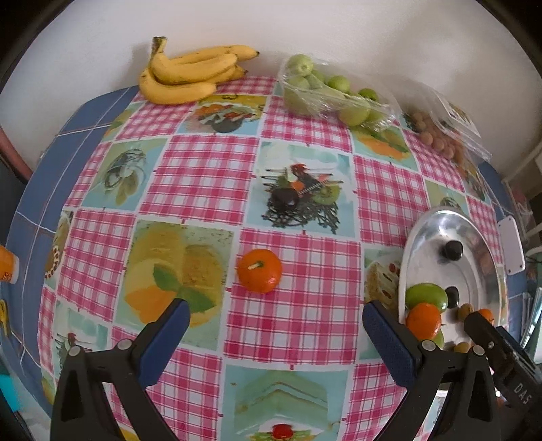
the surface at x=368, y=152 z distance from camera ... 24.8 cm
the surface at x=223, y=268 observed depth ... 18.4 cm
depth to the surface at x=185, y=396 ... 13.6 cm
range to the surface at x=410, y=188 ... 23.6 cm
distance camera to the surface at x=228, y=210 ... 20.4 cm
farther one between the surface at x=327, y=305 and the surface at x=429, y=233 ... the surface at x=429, y=233
